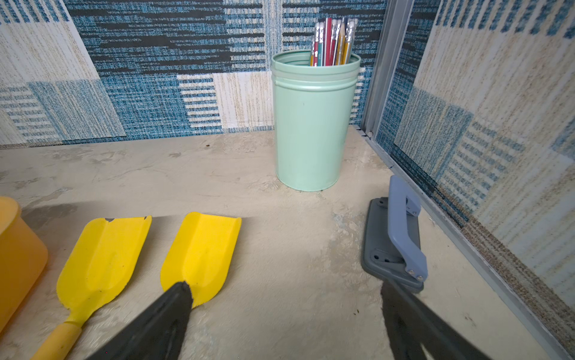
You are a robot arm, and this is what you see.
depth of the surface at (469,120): 0.267 metres
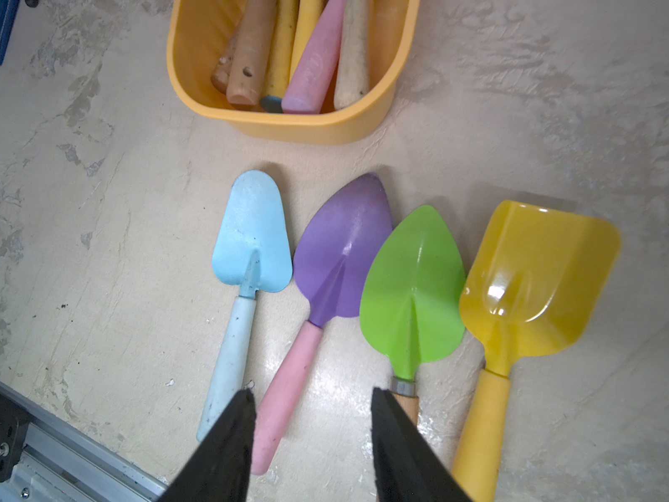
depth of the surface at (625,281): 0.194 metres
